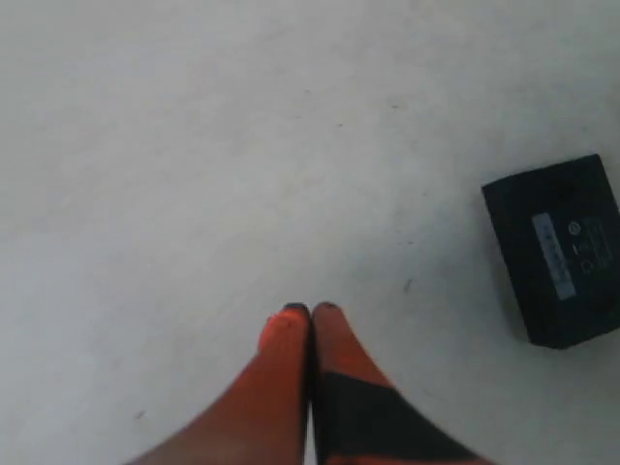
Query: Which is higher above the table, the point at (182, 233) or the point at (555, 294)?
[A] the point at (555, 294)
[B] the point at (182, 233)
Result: A
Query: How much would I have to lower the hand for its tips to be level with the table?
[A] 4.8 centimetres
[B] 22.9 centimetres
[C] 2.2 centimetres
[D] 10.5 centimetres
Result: D
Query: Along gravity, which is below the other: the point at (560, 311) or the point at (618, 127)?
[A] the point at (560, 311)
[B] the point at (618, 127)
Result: B
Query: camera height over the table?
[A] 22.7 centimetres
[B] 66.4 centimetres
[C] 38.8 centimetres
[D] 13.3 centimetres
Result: A
